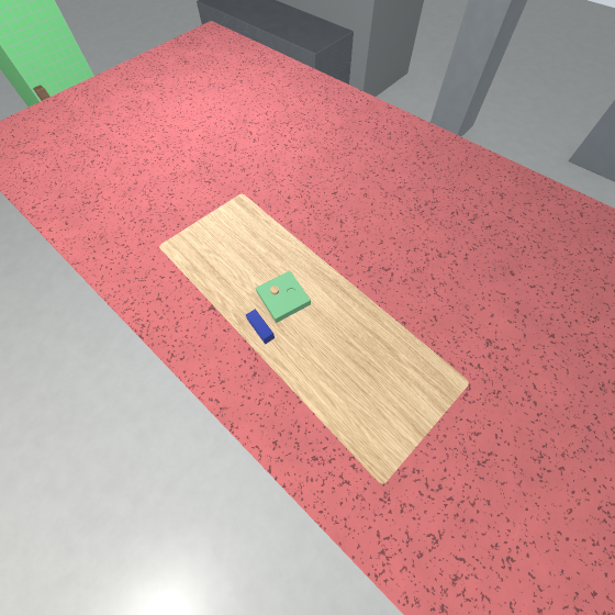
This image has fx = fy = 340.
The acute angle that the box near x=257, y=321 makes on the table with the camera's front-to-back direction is 34 deg.
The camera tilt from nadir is 29 deg.
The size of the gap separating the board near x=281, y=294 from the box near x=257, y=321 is 0.018 m.
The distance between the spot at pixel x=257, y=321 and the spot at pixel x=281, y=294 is 0.071 m.
